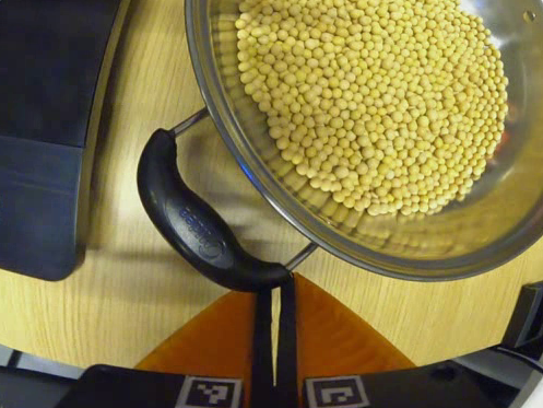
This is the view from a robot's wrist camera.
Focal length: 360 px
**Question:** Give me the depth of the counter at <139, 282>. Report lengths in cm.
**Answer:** around 18.0cm

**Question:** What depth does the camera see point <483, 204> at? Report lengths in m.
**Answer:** around 0.200m

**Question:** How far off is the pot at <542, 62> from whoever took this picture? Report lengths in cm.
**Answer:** around 18.9cm

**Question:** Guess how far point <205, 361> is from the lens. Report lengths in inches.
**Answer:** around 3.6in

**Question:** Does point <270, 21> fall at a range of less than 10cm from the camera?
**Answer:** no

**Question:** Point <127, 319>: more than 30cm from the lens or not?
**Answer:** no

